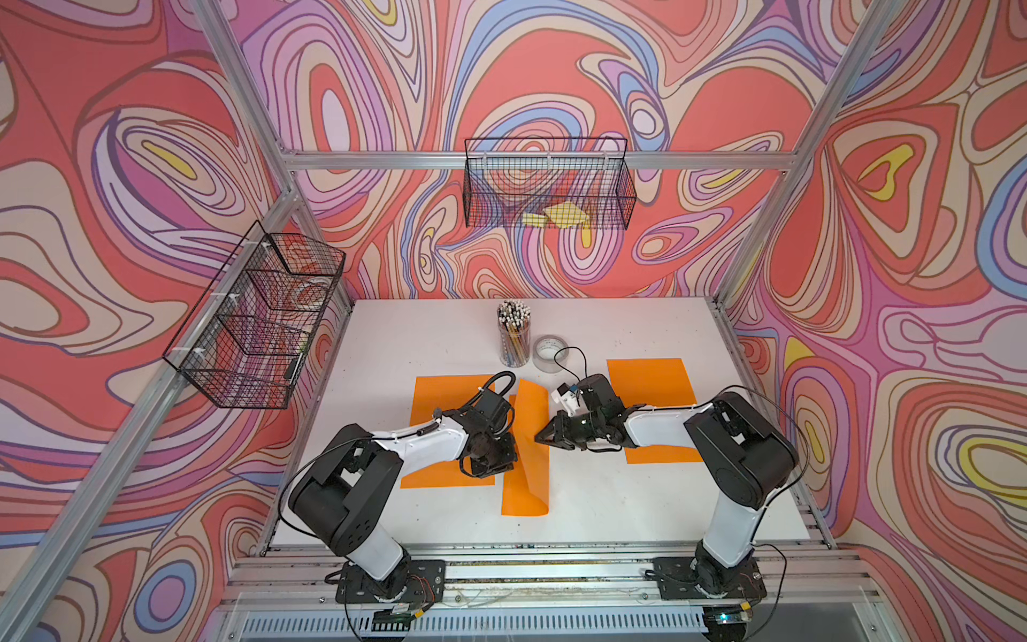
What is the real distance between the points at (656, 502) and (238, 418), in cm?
89.0
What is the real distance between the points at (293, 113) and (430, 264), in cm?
47.3
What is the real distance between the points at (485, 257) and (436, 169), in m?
0.28
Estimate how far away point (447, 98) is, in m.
0.84
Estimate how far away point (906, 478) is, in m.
0.67
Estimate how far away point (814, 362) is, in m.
0.88
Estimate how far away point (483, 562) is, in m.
0.78
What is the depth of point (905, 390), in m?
0.68
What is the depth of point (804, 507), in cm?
86.2
